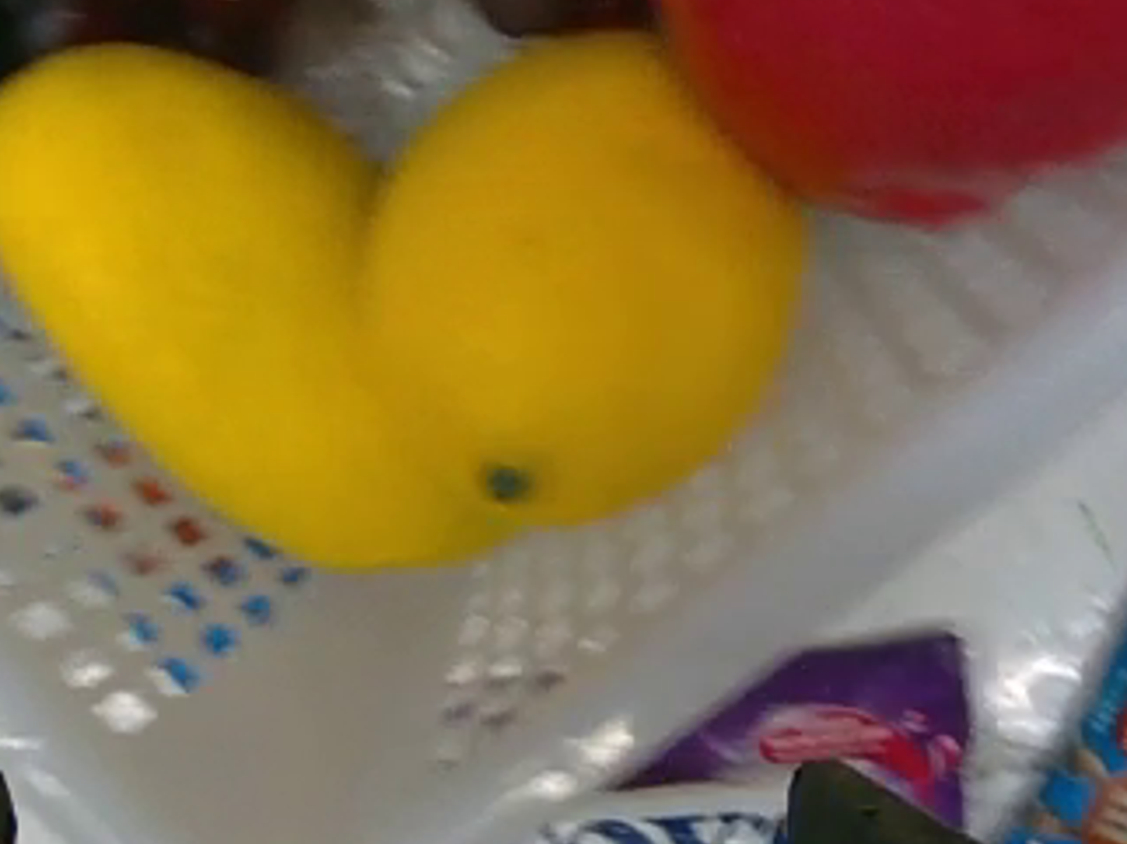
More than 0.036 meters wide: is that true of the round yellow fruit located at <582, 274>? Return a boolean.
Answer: true
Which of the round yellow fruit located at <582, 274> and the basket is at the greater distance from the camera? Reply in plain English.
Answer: The basket is more distant.
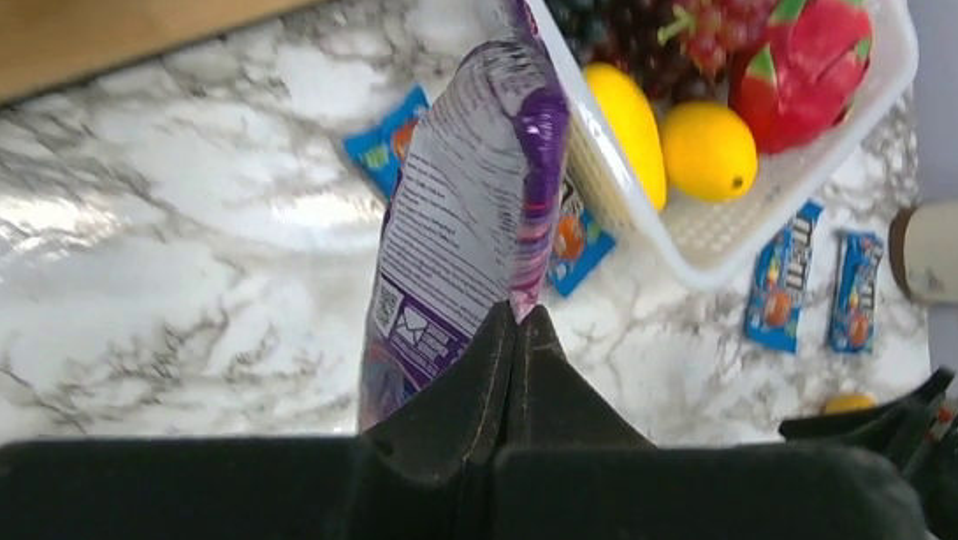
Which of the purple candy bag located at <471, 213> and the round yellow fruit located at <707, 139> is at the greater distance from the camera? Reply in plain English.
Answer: The round yellow fruit is more distant.
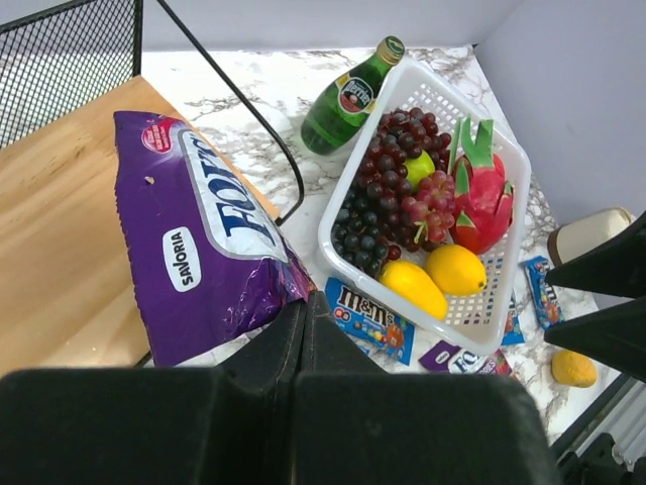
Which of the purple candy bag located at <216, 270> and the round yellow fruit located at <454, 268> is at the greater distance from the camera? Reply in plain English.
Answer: The round yellow fruit is more distant.
